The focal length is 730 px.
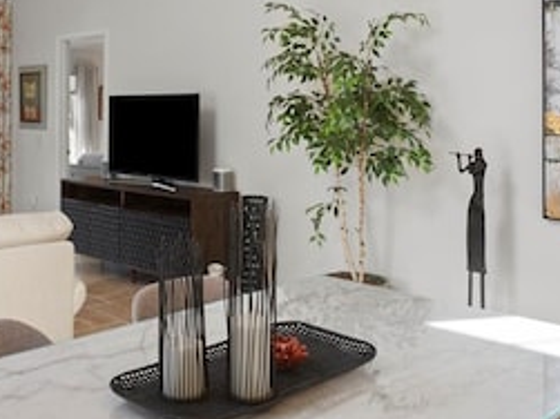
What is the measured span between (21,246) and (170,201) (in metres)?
2.51

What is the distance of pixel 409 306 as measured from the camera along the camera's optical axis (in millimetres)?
2352

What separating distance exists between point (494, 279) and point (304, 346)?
2.73 m

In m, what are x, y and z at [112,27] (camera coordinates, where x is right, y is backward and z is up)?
(-1.48, -6.23, 1.61)

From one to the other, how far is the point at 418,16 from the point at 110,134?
2.92 m

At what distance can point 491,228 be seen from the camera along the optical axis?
4242 mm

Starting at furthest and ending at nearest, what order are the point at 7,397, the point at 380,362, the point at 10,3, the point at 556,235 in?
the point at 10,3, the point at 556,235, the point at 380,362, the point at 7,397

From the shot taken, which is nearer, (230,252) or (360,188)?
(230,252)

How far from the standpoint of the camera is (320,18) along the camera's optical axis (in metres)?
4.77

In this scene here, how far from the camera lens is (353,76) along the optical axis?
4.09m

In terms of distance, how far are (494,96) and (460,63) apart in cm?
27

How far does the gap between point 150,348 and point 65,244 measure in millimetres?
1586

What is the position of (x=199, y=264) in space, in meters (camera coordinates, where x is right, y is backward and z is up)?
(-0.17, -1.53, -0.11)

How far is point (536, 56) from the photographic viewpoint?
394 cm

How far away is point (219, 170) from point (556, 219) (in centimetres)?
232

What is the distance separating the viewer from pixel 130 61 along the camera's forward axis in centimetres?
609

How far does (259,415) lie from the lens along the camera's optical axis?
1495 millimetres

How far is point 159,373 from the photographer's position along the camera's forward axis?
1581mm

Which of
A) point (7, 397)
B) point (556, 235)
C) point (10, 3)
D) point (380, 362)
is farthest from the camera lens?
point (10, 3)

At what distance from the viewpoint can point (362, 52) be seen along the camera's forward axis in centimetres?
459

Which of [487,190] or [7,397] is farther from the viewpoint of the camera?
[487,190]

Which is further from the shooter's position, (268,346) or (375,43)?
(375,43)

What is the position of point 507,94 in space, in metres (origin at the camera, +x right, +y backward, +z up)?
(1.21, -4.07, 0.63)
